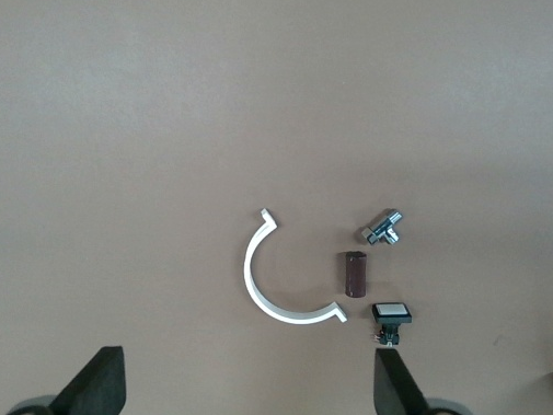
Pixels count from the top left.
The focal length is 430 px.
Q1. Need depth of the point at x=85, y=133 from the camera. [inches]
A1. ~22.7 inches.

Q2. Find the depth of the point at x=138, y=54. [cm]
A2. ~55.7 centimeters.

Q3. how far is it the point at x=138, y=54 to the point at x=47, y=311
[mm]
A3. ~399 millimeters.

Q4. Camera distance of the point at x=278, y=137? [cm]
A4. ~58.2 centimeters.

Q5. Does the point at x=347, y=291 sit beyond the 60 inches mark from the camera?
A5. No.

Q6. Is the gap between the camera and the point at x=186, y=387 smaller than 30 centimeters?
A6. No.

